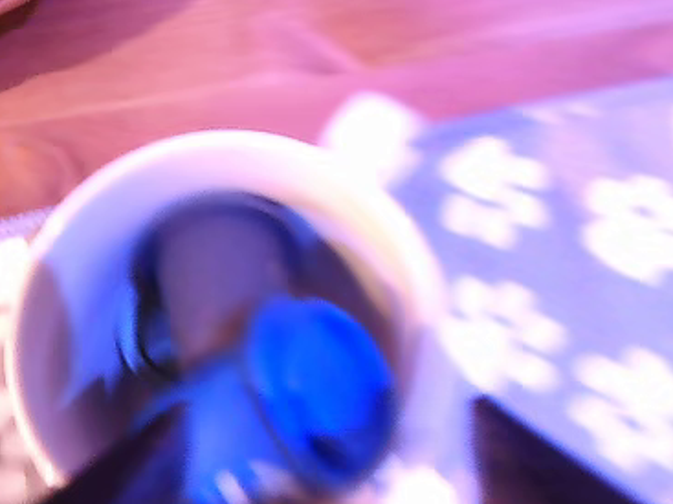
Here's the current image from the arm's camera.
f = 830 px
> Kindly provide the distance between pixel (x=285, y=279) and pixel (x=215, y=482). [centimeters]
Approximately 5.8 cm
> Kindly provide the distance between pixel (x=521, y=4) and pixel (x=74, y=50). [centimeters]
Approximately 16.7 cm
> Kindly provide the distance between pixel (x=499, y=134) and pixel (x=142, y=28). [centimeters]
Approximately 13.6 cm
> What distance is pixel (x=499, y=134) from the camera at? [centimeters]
Approximately 29.6 cm
